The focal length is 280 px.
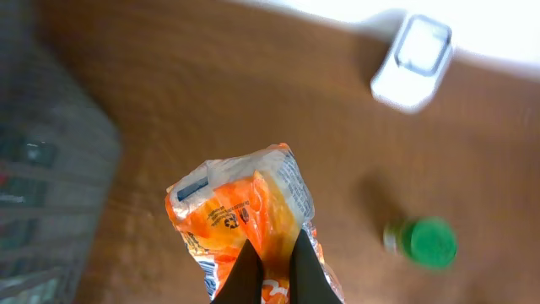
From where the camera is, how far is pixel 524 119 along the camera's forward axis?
0.523 meters

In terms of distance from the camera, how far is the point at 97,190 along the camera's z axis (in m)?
0.397

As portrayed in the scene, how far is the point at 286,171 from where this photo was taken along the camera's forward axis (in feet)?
0.290

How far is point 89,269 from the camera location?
1.325 feet

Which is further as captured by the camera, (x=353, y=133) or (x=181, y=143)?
(x=353, y=133)

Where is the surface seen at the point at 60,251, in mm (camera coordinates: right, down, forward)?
(-292, 137, 376)

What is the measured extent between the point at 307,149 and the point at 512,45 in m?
0.425

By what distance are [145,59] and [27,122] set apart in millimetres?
203

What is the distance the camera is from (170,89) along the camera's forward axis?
478 millimetres

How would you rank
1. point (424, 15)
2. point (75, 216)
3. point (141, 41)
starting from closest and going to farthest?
point (75, 216), point (424, 15), point (141, 41)

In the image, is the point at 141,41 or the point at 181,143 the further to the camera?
the point at 141,41

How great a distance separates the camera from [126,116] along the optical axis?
0.461 meters

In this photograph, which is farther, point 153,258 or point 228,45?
point 228,45

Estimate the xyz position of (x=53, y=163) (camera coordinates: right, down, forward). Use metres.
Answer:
(-0.320, 0.016, 0.399)

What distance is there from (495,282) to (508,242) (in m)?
0.072

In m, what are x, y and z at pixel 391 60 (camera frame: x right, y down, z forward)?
(0.200, -0.152, 0.449)

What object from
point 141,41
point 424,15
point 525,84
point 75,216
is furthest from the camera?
point 525,84

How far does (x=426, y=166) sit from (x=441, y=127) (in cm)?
8.4

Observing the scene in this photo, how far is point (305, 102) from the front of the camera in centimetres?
49.4

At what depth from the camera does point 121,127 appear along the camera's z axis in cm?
45.5

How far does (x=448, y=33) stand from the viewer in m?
0.444

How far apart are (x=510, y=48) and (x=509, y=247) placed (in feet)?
1.180

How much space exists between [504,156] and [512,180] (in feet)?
0.145
